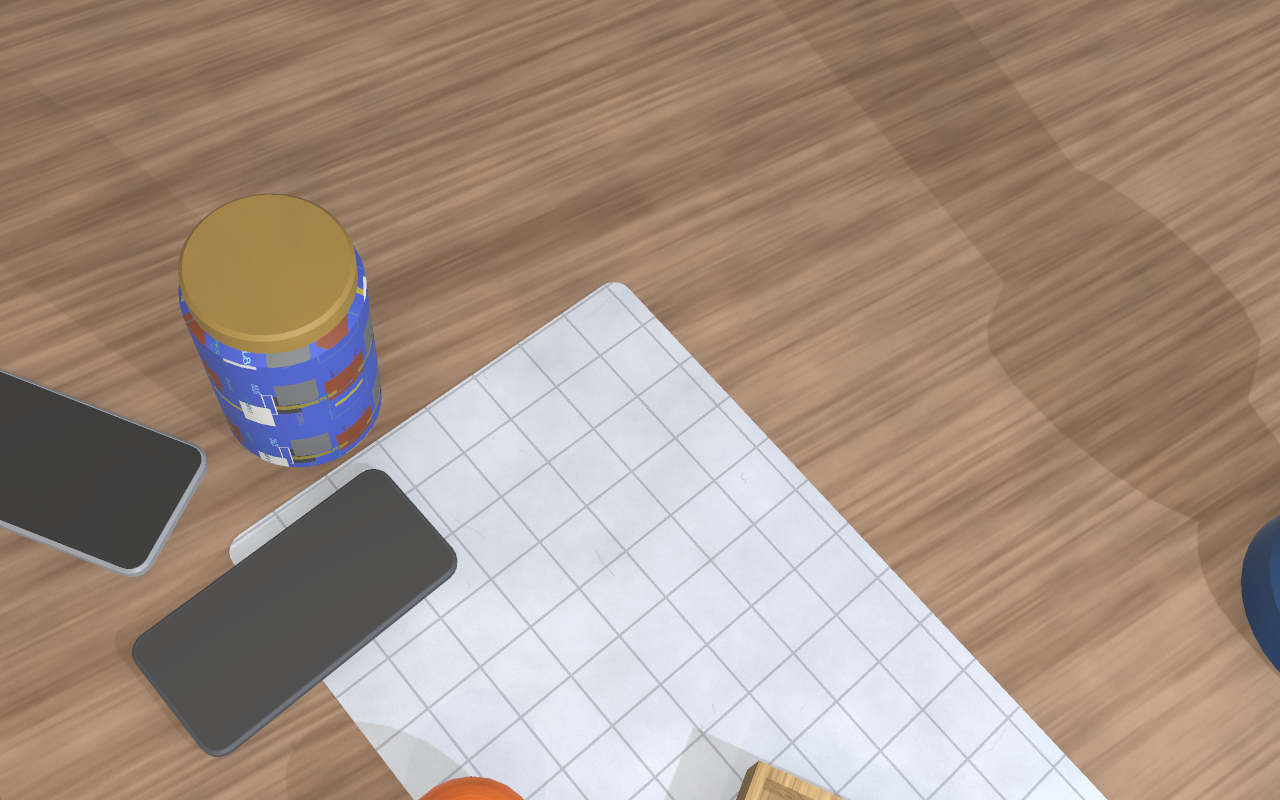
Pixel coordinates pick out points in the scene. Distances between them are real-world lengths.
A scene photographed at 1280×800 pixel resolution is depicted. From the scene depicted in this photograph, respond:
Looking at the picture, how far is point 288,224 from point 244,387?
0.250 ft

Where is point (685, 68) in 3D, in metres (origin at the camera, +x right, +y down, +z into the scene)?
(0.029, -0.211, 0.789)

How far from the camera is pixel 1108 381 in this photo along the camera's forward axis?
729 millimetres

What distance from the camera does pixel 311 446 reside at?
24.26 inches

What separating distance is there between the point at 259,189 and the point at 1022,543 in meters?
0.473

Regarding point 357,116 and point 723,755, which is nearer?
point 723,755

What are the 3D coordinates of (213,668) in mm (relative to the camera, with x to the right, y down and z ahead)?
(-202, 127, 586)

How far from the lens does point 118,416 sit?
2.081 feet

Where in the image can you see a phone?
(293,611)

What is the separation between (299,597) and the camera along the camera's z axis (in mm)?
605

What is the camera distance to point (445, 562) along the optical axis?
0.622 m

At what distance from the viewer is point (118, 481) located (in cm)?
61.9

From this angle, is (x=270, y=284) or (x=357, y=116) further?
(x=357, y=116)

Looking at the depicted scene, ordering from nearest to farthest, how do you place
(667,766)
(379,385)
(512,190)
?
(667,766) → (379,385) → (512,190)

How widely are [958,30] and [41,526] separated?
636 mm

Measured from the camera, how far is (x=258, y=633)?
23.44 inches

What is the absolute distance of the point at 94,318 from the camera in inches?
26.15

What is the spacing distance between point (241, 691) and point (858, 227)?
43.6cm
